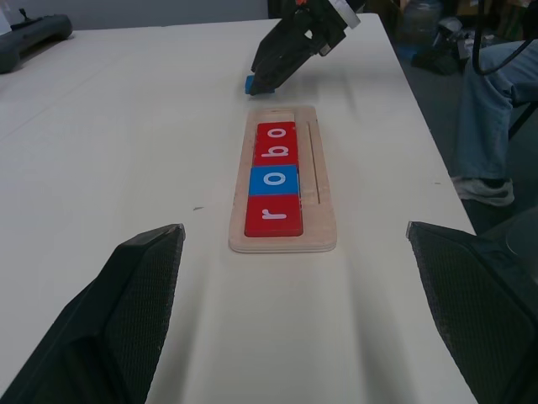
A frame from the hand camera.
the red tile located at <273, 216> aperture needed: 31 mm
